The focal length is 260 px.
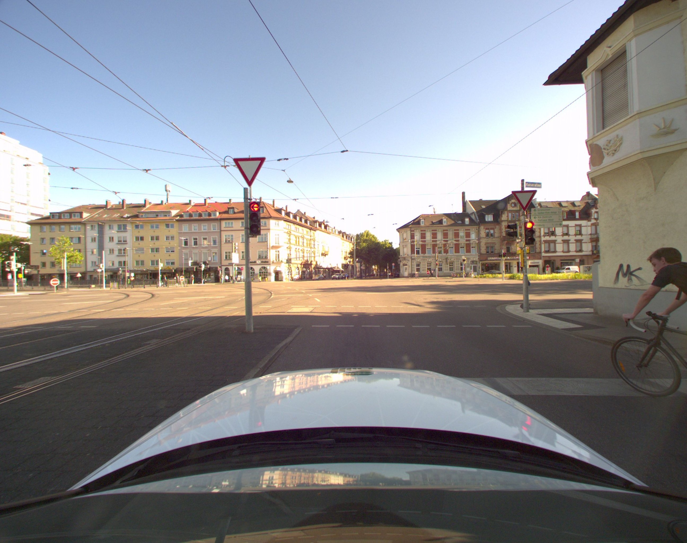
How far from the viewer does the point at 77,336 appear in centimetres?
598

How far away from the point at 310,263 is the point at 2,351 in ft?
224

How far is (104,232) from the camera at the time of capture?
58.6 metres

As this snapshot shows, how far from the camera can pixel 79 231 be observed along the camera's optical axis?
2320 inches

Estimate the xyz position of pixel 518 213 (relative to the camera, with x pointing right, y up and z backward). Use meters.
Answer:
(39.29, 12.91, -59.38)

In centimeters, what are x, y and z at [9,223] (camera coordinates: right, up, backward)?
(-9738, 1329, -7386)

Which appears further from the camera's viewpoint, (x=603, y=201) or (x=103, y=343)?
(x=603, y=201)

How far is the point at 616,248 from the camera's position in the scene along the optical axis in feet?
23.2

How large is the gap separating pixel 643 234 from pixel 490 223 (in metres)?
57.0

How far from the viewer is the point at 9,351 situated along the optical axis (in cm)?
490

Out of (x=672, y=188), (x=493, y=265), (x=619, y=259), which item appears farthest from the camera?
(x=493, y=265)

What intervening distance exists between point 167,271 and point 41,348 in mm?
61999

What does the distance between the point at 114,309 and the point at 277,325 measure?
378 inches

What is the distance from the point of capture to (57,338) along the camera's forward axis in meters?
5.91

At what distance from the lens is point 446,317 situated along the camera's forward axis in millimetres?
8252

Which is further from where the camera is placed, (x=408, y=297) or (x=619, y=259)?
(x=408, y=297)

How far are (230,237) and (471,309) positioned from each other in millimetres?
58628

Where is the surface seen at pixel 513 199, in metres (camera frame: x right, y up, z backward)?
(5.83, 2.46, -9.07)

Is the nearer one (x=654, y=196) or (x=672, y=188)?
(x=672, y=188)

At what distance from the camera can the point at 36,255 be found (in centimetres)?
5892

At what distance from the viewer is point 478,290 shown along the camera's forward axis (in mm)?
17434

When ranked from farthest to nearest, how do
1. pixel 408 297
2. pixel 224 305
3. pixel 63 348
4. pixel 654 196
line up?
pixel 408 297
pixel 224 305
pixel 654 196
pixel 63 348

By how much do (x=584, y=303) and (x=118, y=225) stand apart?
261 ft
